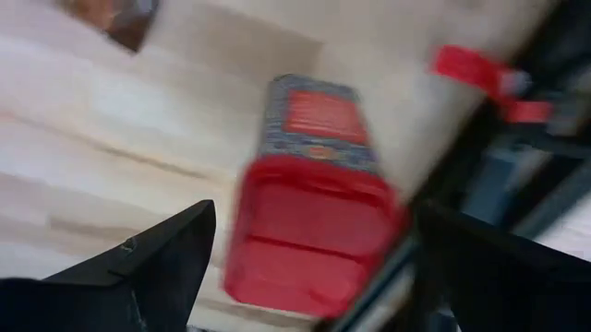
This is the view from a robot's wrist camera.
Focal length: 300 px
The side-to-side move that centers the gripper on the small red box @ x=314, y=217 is 0.5 cm to the left.
